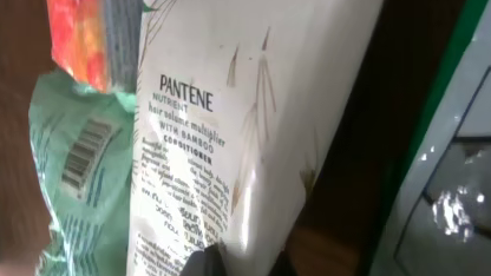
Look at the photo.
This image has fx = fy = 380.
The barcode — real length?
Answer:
2.5cm
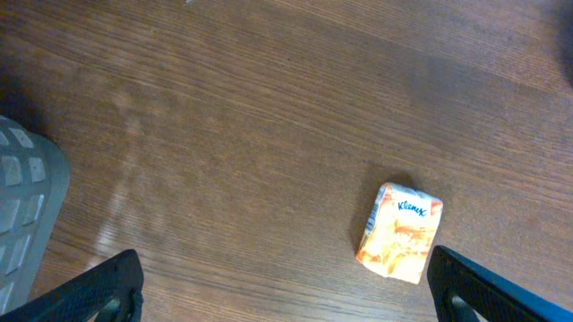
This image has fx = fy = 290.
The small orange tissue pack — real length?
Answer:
7.9cm
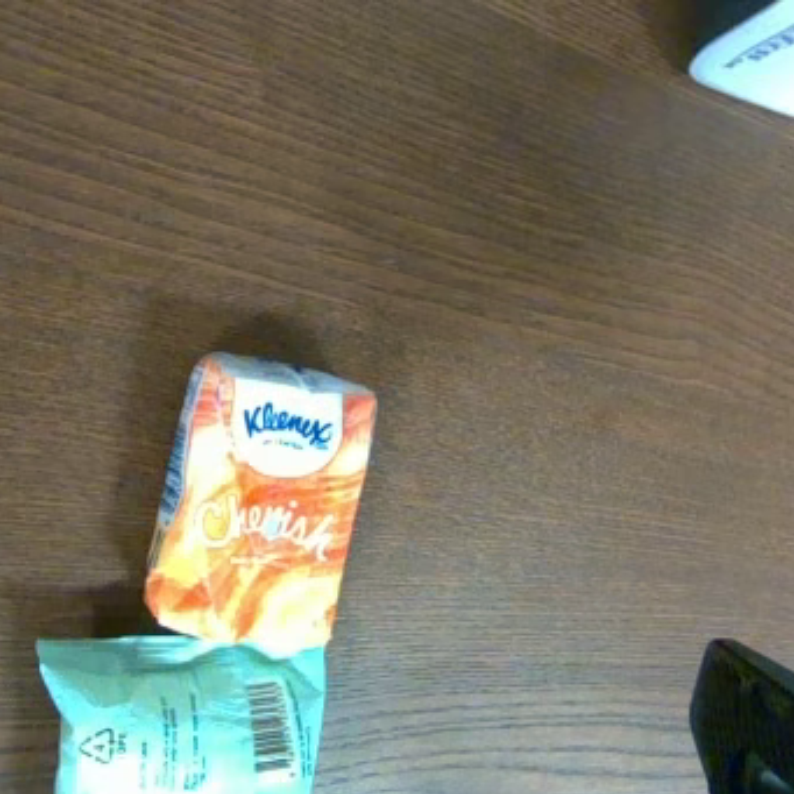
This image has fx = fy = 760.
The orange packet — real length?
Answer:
7.9cm
